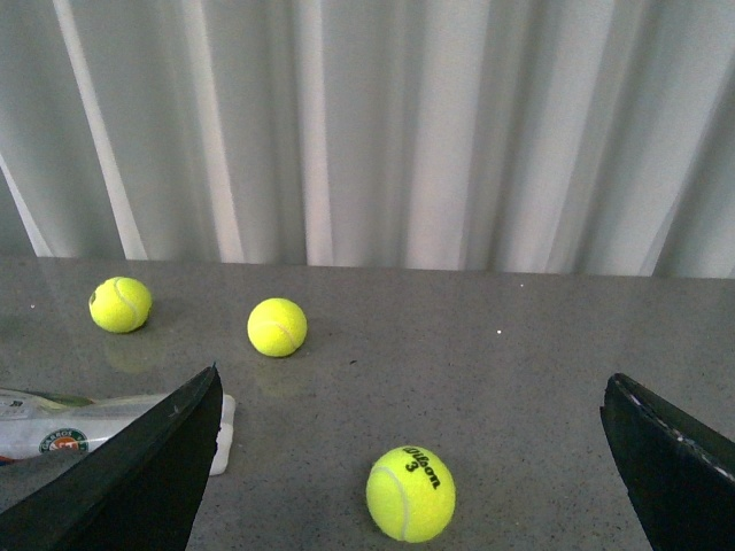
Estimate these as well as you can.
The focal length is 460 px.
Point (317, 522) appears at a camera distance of 35.9 centimeters.
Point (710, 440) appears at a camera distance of 7.6 centimeters.
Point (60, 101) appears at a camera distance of 61.4 centimeters.
